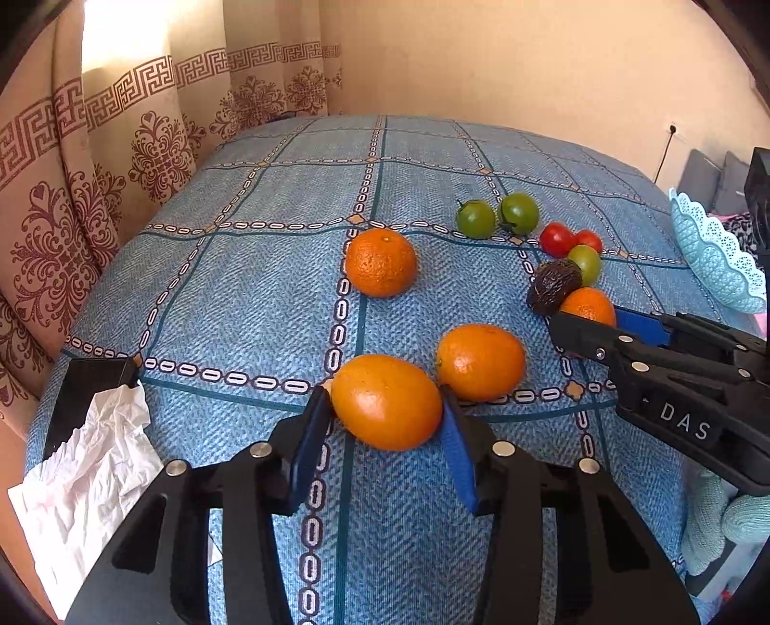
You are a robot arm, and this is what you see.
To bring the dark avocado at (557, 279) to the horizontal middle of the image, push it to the left.
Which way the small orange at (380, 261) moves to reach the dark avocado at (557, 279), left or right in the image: right.
